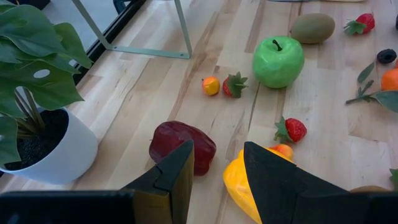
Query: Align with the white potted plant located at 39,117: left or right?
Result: Left.
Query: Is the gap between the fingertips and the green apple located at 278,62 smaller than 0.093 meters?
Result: No.
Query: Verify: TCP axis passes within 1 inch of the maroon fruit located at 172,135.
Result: No.
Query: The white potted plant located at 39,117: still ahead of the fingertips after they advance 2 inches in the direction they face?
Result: Yes.
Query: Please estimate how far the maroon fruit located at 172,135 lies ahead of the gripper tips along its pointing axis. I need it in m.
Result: 0.123 meters.
